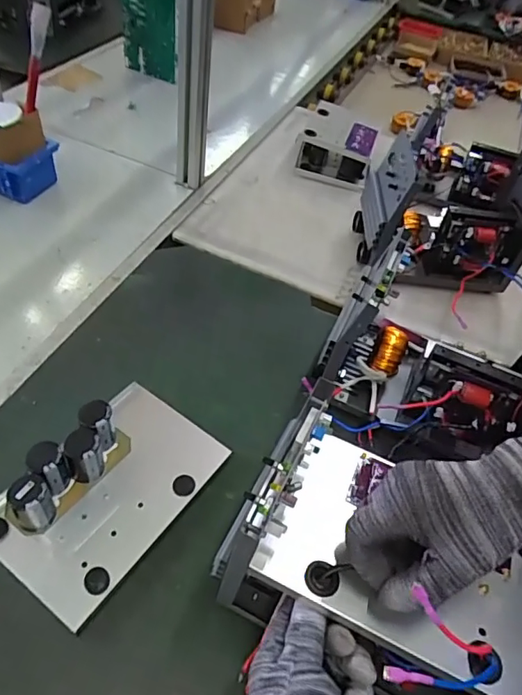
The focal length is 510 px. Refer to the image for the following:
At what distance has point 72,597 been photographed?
465mm

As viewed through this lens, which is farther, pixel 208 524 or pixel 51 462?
pixel 208 524

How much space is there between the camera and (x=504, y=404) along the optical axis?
559 millimetres

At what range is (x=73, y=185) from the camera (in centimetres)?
87.2

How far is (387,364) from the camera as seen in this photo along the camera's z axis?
617mm

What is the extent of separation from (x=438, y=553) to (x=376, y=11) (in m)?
2.122

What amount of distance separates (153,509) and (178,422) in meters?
0.106

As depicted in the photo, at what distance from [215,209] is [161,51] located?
55.2 cm

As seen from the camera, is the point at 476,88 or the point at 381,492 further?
the point at 476,88

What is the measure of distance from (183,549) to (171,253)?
45.8cm

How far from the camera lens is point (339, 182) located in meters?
1.018

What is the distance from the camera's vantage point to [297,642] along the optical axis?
0.365 m

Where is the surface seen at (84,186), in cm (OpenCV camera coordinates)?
(-30.3, -27.7, 87.0)

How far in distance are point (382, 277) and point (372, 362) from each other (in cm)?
11.1

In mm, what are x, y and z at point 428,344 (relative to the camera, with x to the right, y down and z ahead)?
(217, -4, 668)

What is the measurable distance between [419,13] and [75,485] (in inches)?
83.27

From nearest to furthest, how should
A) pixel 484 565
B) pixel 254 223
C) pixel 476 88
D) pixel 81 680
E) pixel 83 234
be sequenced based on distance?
pixel 484 565 < pixel 81 680 < pixel 83 234 < pixel 254 223 < pixel 476 88

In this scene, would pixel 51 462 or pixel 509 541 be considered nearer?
pixel 509 541

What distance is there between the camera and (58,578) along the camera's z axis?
0.472 metres

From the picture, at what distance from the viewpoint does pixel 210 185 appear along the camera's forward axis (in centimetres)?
94.8

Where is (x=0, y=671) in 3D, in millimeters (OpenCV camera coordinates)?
(-218, 271, 431)

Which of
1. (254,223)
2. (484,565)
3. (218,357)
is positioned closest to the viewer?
(484,565)

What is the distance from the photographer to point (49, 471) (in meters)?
0.486
